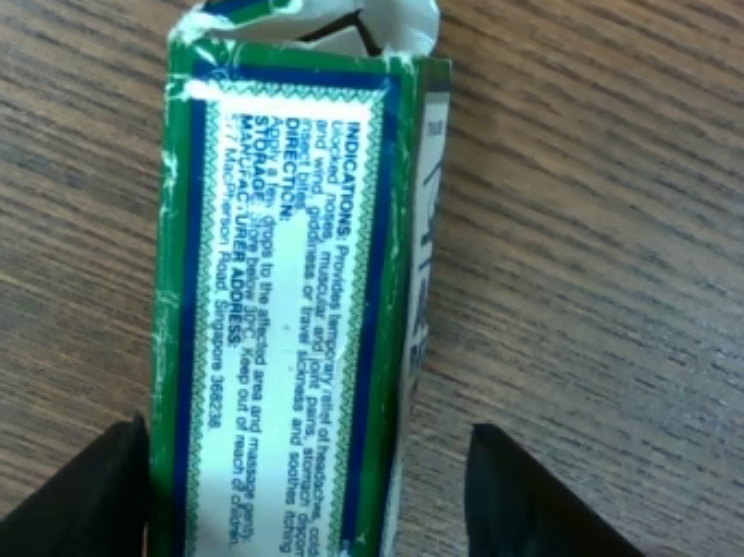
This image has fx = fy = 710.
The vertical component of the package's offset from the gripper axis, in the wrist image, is 51 millimeters up.
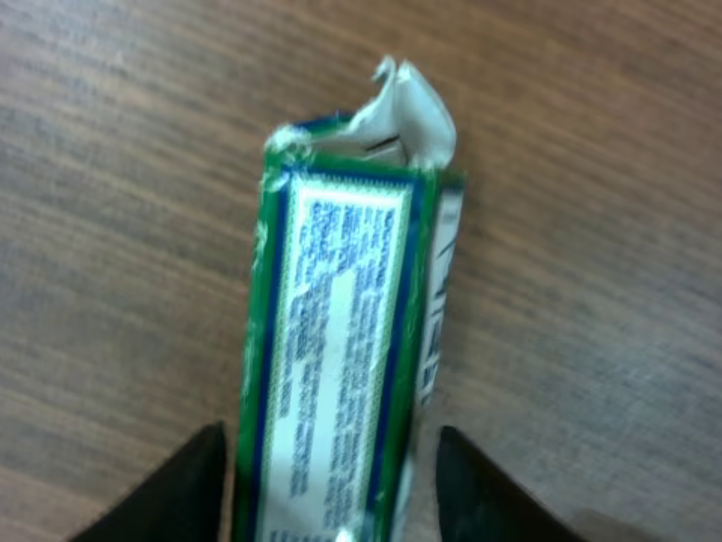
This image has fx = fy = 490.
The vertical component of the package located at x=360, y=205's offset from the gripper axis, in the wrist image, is 51 millimeters up.
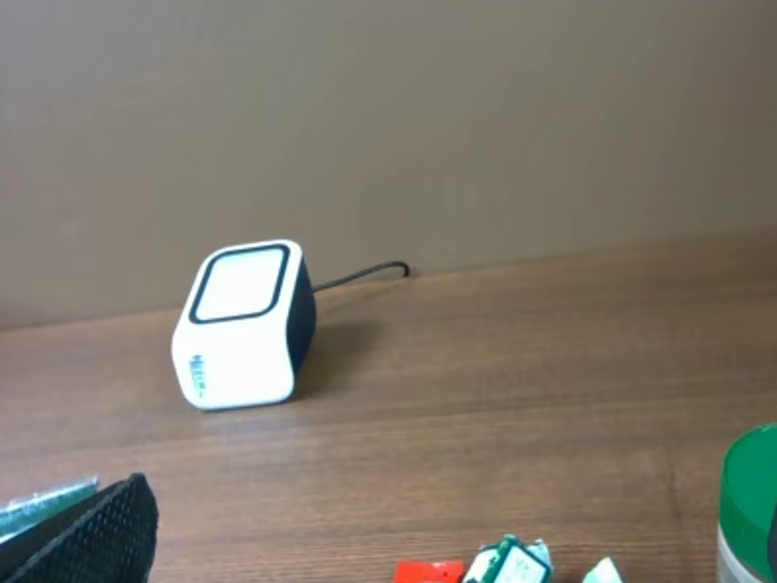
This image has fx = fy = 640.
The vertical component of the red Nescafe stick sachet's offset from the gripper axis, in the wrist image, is 170 millimeters down.
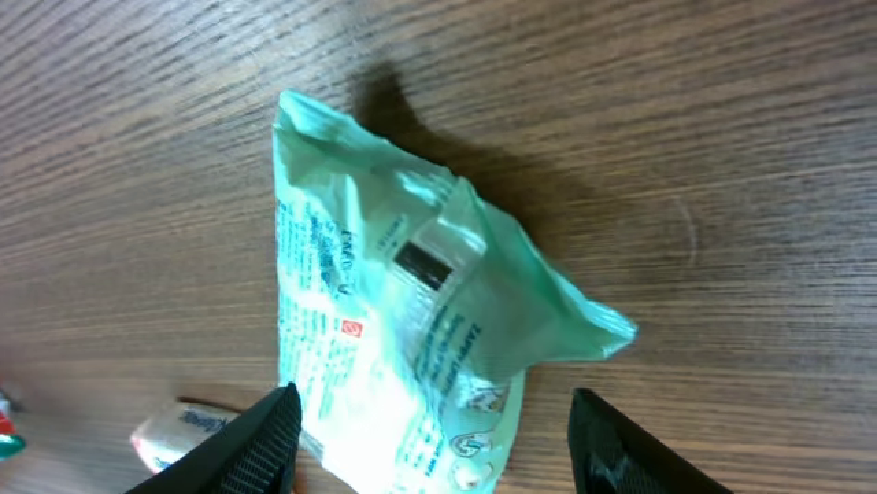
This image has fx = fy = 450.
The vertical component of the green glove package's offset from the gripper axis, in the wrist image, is 26 millimeters up.
